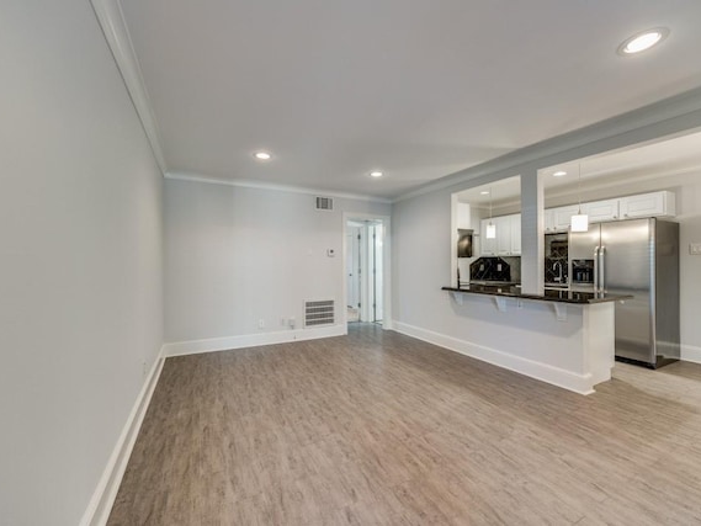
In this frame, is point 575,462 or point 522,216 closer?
point 575,462

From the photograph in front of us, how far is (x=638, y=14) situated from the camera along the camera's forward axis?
1.50 meters

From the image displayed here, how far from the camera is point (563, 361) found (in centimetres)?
312

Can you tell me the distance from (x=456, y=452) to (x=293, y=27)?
2.79 metres

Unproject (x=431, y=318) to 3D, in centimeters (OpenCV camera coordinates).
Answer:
(131, 89, 488)

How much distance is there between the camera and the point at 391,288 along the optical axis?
228 inches

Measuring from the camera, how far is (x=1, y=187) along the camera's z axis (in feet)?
2.76

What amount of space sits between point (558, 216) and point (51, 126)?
230 inches

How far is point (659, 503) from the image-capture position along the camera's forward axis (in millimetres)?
1616

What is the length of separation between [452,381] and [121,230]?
10.6 feet

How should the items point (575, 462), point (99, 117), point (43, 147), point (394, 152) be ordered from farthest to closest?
point (394, 152) → point (575, 462) → point (99, 117) → point (43, 147)

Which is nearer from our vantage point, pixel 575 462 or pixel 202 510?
pixel 202 510

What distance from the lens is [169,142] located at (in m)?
3.25

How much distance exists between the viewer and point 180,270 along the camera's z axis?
4359mm

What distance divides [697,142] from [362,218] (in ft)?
14.3

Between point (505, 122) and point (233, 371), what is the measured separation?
387 cm

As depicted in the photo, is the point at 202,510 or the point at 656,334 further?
the point at 656,334

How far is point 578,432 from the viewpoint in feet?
7.49

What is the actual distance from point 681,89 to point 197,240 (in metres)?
5.20

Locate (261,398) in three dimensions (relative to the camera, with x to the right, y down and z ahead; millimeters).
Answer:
(-837, 1295, 2970)

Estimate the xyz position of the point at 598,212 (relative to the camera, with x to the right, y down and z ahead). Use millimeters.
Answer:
(3669, -744, 4415)

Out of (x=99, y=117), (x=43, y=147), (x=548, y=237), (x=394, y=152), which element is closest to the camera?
(x=43, y=147)

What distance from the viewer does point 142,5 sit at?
1.54 metres
